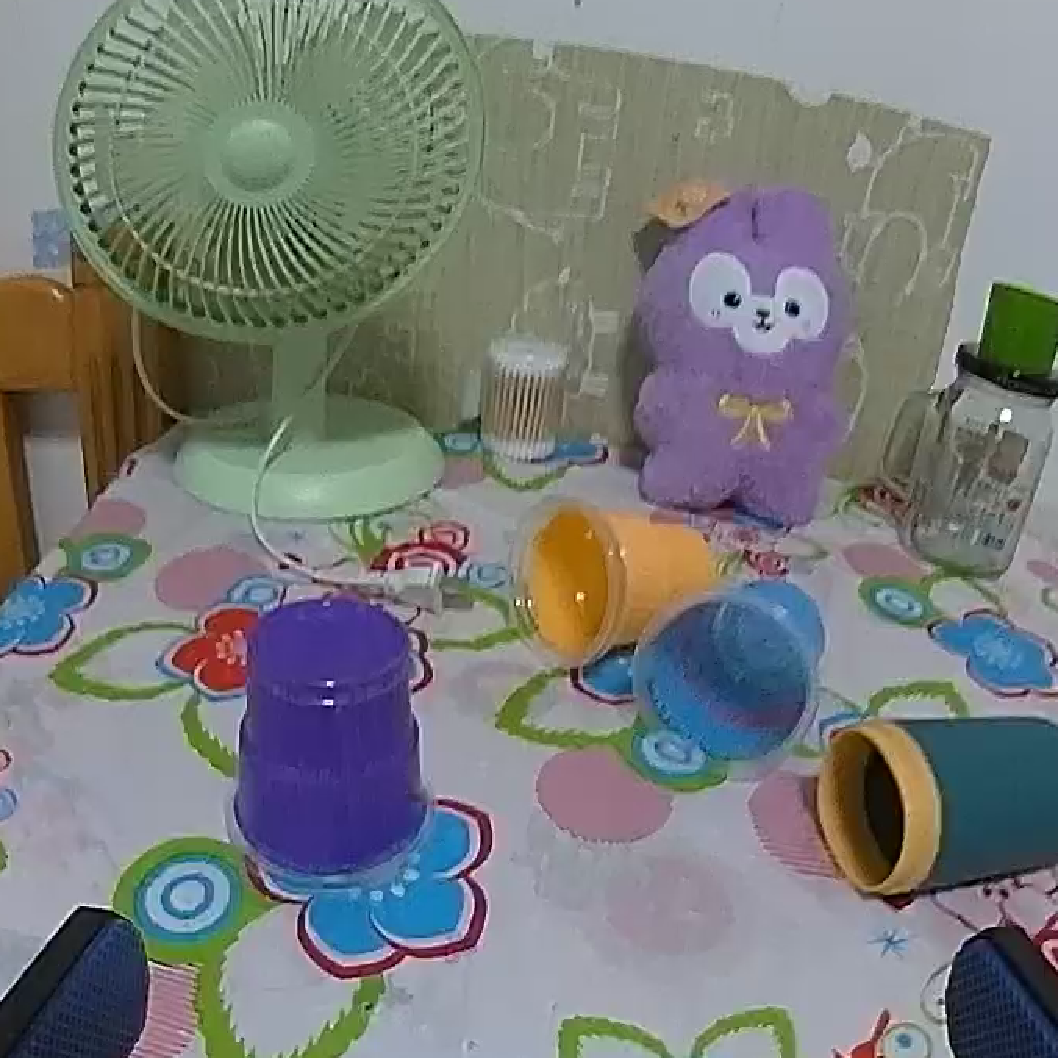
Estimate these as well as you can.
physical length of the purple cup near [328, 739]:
0.09 m
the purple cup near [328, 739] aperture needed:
0.06 m
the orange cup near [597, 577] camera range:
0.45 m
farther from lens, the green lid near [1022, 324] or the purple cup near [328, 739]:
the green lid
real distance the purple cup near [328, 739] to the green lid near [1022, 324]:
0.48 m
